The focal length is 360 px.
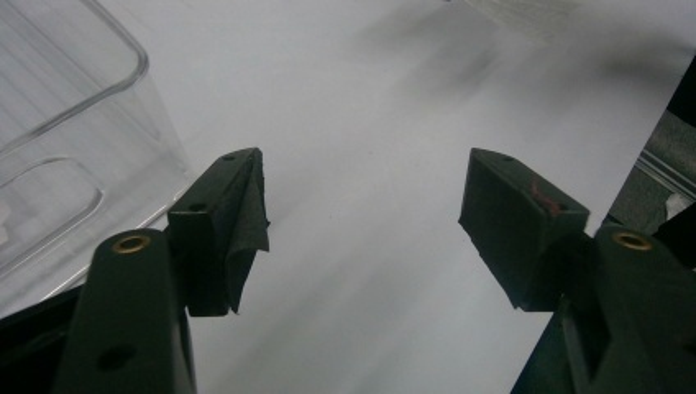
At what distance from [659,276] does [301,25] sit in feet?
0.76

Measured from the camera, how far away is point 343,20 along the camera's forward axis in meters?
0.24

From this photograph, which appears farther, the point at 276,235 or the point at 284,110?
the point at 284,110

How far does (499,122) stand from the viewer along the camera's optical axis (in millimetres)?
225

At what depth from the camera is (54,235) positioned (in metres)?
0.16

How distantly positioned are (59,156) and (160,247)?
61mm

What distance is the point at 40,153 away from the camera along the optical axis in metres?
0.10

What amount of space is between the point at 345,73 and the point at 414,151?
0.07 metres

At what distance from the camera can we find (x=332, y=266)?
6.68 inches

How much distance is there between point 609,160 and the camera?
0.23 m

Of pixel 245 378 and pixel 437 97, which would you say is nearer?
pixel 245 378

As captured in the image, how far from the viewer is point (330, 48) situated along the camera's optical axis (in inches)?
9.04

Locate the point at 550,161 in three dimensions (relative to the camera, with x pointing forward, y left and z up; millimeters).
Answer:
(217, -124, 22)

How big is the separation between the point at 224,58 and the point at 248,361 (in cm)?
16.9

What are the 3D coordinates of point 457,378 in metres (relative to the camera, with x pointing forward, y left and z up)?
(0.157, -0.048, -0.080)

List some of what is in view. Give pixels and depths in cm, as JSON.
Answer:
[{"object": "box", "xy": [74, 123], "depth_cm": 10.0}]

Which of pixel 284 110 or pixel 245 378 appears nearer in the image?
pixel 245 378

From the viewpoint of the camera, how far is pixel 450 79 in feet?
0.77
